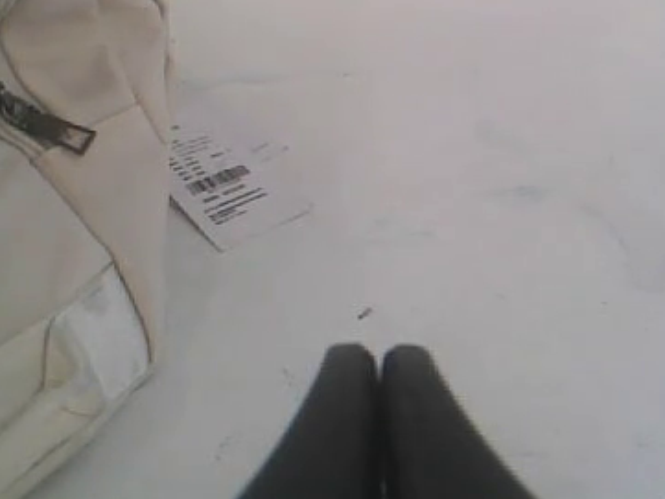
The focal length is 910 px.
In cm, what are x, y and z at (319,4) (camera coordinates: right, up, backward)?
(-0.8, 15.8, -57.5)

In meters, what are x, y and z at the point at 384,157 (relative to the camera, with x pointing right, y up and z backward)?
(0.025, 0.045, -0.441)

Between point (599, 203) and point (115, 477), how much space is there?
0.791 feet

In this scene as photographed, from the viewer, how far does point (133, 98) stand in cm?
34.2

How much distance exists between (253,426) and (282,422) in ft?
0.033

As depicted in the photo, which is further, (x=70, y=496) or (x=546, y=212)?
(x=546, y=212)

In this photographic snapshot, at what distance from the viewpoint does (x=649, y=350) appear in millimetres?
345

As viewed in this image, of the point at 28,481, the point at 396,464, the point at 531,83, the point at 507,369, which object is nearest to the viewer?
the point at 396,464

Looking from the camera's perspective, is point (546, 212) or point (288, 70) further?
point (288, 70)

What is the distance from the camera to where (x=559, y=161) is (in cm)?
44.1

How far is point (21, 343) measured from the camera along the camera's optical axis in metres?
0.305

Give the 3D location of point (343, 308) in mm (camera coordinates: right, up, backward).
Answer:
(4, -23, -362)

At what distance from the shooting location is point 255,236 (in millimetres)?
394

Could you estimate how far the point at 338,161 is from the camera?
0.440m

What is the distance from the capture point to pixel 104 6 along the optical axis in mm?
332

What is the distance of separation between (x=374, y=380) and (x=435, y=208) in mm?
308

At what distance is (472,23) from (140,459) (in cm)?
35.8

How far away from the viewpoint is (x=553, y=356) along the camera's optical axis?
34.2 centimetres

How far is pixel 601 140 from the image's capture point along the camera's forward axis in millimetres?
454

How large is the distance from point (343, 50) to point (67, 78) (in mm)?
241

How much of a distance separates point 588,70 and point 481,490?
46.5 cm

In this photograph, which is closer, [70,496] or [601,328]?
[70,496]

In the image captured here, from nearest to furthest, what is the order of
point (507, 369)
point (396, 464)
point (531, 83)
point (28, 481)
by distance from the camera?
point (396, 464)
point (28, 481)
point (507, 369)
point (531, 83)
